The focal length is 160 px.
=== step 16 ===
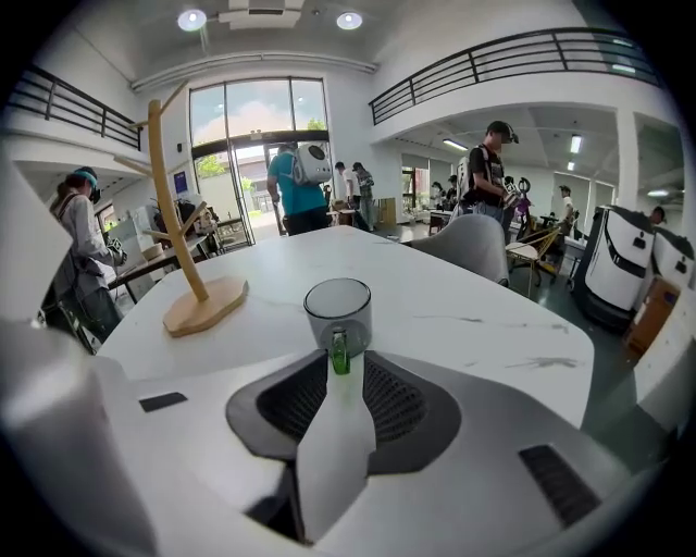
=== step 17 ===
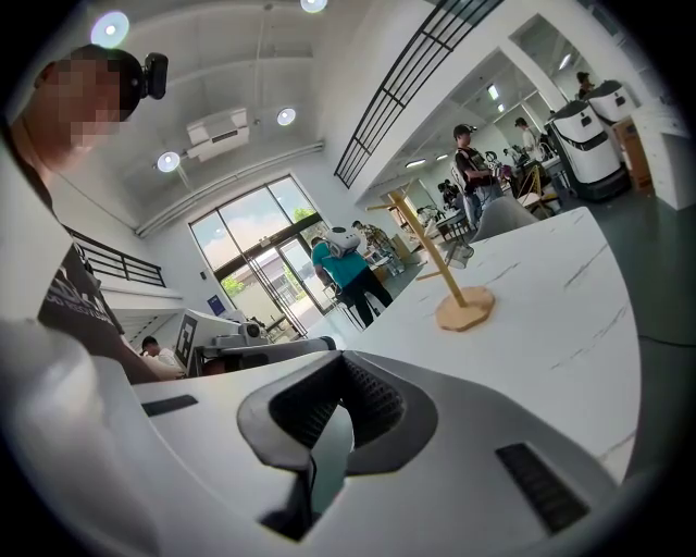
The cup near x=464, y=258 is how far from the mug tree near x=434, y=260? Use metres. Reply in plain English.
The estimated distance from the cup near x=464, y=258 to the mug tree near x=434, y=260 is 0.08 metres.

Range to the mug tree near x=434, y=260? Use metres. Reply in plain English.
The depth of the mug tree near x=434, y=260 is 0.35 metres.

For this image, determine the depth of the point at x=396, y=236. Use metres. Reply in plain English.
The point at x=396, y=236 sits 4.81 metres from the camera.

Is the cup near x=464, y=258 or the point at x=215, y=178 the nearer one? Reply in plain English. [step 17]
Of the cup near x=464, y=258 and the point at x=215, y=178, the lower depth value goes to the cup near x=464, y=258.

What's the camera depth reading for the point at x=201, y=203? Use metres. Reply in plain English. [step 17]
The camera sees the point at x=201, y=203 at a depth of 3.33 metres.

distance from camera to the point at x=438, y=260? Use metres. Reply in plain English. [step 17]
Measured from the camera, the point at x=438, y=260 is 0.35 metres away.

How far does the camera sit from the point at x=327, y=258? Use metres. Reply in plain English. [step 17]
The camera sees the point at x=327, y=258 at a depth of 1.98 metres.

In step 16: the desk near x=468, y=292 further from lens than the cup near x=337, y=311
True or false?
True

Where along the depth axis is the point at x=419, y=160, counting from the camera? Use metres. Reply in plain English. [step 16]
In camera coordinates, the point at x=419, y=160 has a depth of 4.30 metres.

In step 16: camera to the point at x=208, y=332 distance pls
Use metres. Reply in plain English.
The camera is separated from the point at x=208, y=332 by 0.18 metres.

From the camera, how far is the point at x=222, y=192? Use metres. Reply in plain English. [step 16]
The point at x=222, y=192 has a depth from the camera of 3.15 metres.

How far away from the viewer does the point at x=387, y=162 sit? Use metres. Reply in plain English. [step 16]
Seen from the camera, the point at x=387, y=162 lies at a depth of 4.03 metres.

